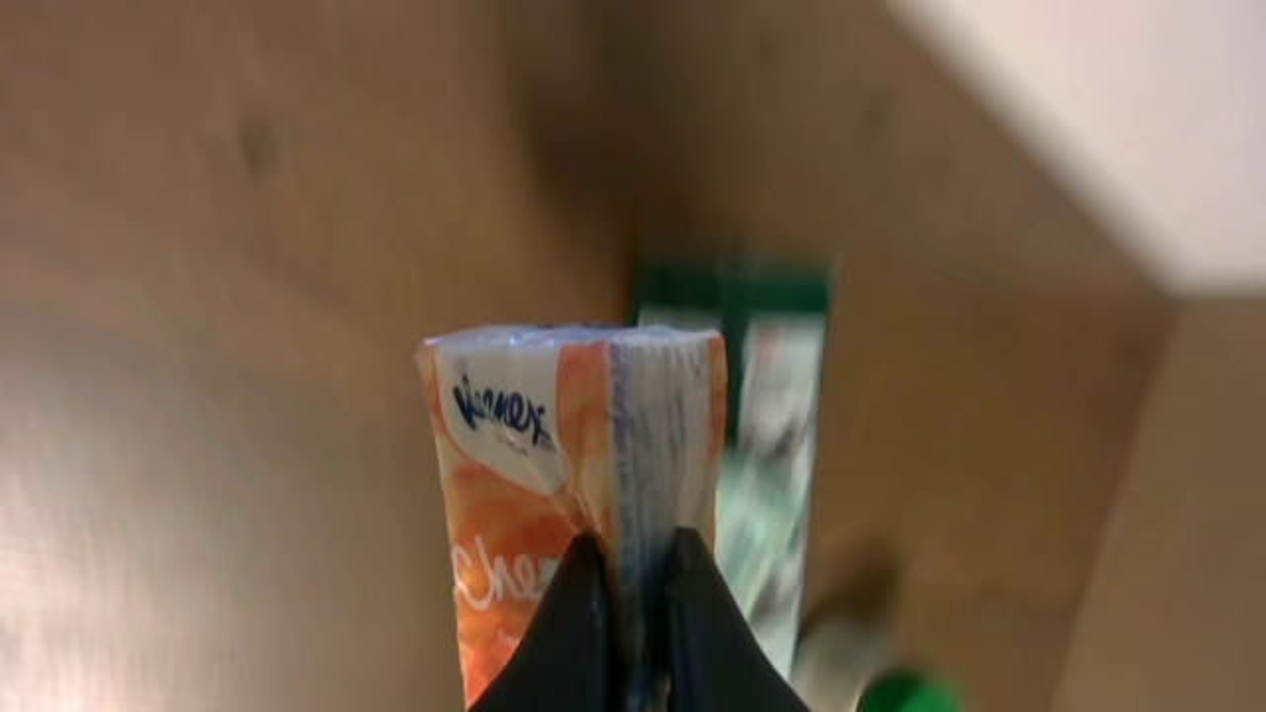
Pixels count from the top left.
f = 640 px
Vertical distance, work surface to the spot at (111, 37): 0.000 m
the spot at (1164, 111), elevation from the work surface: 0.060 m
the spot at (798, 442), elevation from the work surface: 0.016 m
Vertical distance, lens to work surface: 0.297 m
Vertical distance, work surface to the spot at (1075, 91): 0.022 m
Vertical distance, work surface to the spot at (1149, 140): 0.039 m
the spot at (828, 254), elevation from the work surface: 0.000 m
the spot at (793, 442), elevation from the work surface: 0.017 m
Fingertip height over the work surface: 0.218 m
